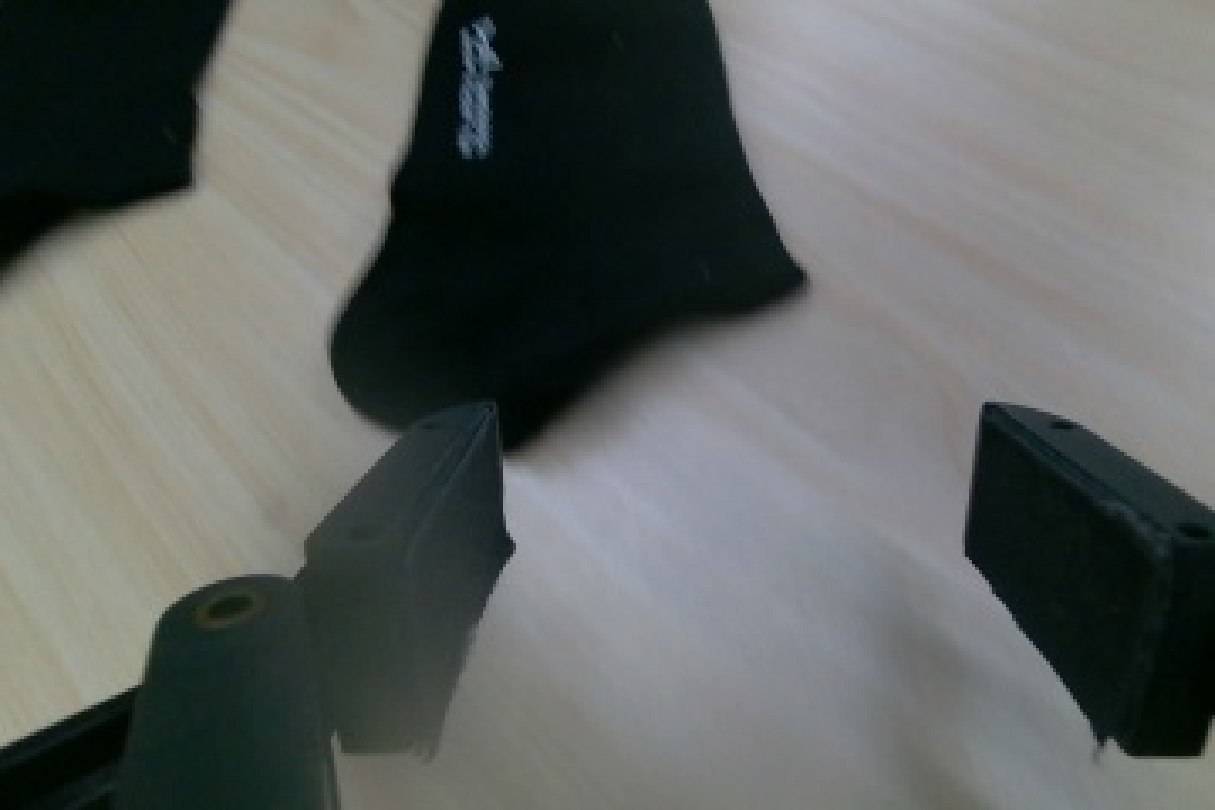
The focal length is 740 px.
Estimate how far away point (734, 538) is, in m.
0.13
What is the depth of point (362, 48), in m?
0.22
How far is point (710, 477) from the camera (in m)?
0.14
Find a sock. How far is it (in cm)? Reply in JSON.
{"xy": [578, 234], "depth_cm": 16.9}
